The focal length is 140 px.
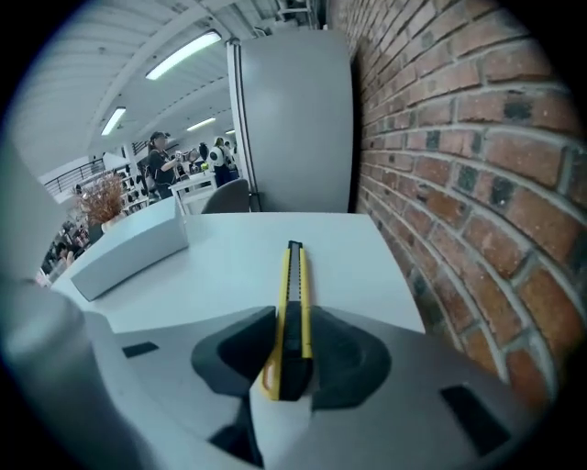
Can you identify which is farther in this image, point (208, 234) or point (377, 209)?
point (377, 209)

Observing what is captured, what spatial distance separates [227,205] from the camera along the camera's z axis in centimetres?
53.5

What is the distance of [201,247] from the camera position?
22.4 centimetres

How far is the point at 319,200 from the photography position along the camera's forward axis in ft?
2.39

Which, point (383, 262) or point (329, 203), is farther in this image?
point (329, 203)

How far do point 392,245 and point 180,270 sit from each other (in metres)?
0.55

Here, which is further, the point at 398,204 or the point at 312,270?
the point at 398,204

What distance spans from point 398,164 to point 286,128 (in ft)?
1.65

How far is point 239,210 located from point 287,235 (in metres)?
0.47

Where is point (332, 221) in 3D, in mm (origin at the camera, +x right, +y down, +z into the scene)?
(73, -34, 266)

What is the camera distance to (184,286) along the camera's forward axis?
0.15 metres

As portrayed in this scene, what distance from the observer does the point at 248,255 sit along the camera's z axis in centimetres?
19.9

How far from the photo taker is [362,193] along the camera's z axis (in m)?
0.68

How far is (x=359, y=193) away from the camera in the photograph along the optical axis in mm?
742

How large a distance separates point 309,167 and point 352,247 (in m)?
0.57

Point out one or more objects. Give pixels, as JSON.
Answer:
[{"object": "yellow utility knife", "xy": [292, 304]}]

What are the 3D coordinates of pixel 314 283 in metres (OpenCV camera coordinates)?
(0.021, 0.049, 0.149)

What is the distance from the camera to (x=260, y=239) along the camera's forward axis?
23.3cm
